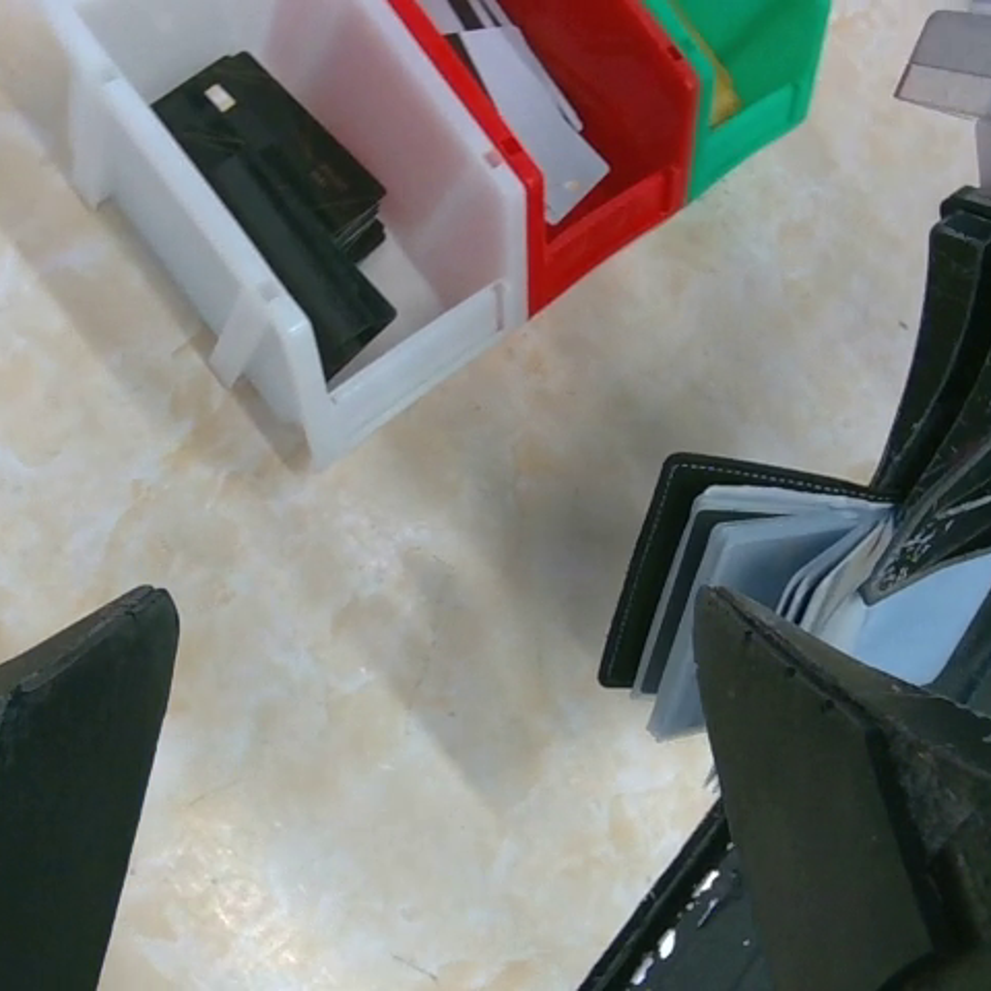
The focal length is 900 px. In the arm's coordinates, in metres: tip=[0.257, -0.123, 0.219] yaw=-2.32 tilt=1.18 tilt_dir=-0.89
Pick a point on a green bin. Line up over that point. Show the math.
Green bin: pixel (775, 91)
Spot straight below the gripper: (254, 693)
Offset right in the image ~ 0.249 m
Offset up in the image ~ 0.315 m
Image right, in the arm's axes = (cos(yaw), sin(yaw)) = (cos(-2.32), sin(-2.32)) = (-0.681, -0.732)
Image up, in the arm's axes = (-sin(yaw), cos(yaw)) = (0.732, -0.681)
Move = offset right * image right + offset up * image up = 0.249 * (-0.681, -0.732) + 0.315 * (0.732, -0.681) = (0.061, -0.397) m
Goal = tip + move = (0.257, -0.123) + (0.061, -0.397) = (0.318, -0.520) m
Length of the move = sqrt(0.061**2 + (-0.397)**2) = 0.402 m
Lined up before the move (within 0.02 m)? 0.402 >= 0.02, so no
